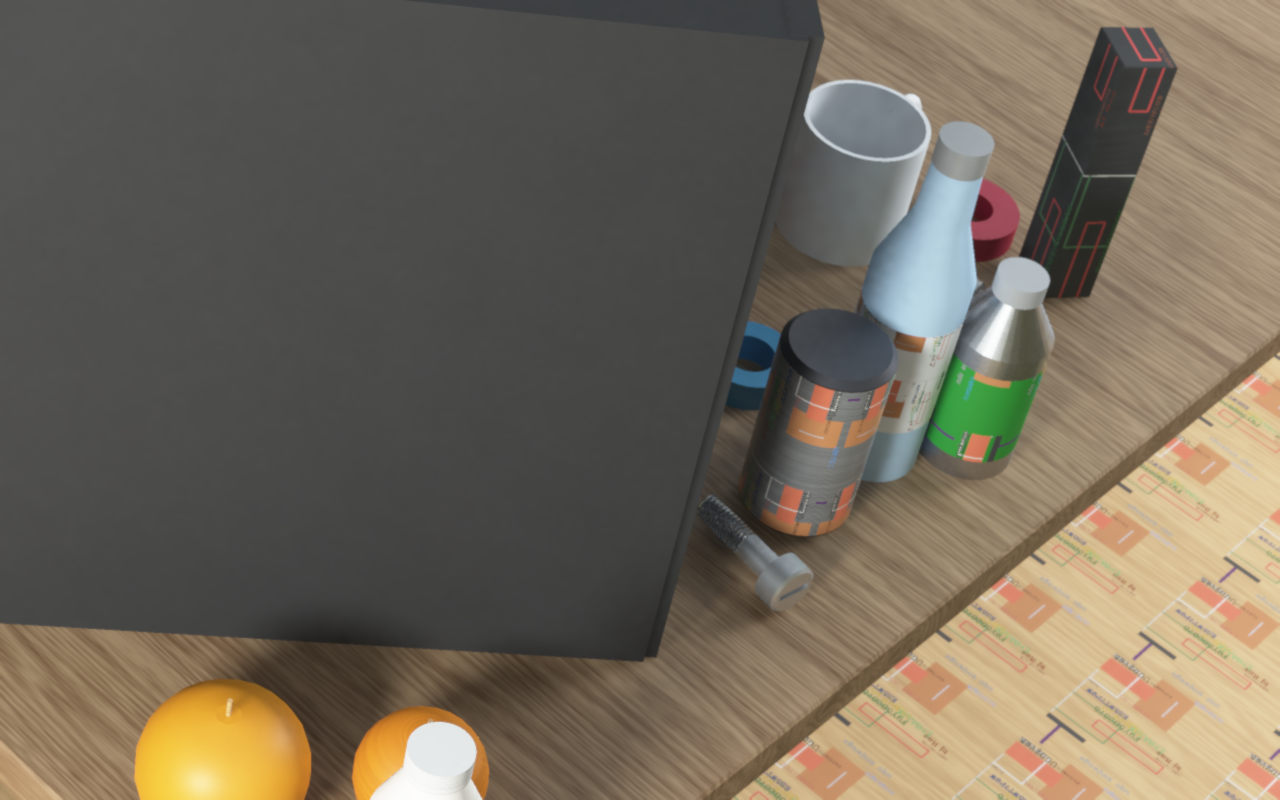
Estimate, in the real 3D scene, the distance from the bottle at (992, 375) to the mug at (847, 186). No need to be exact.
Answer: around 0.2 metres
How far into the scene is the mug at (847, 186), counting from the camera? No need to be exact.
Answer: around 1.6 metres
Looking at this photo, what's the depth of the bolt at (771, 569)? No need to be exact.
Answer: around 1.4 metres
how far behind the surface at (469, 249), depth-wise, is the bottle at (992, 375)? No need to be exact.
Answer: around 0.3 metres
